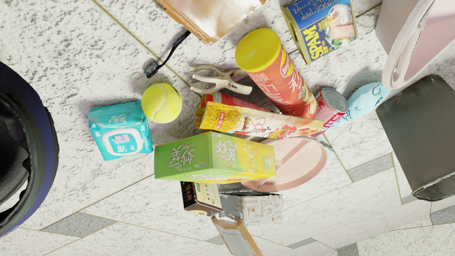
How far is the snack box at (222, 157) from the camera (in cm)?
66.9
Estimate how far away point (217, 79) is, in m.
0.52
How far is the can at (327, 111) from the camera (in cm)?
66.9
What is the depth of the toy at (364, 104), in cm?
69.1
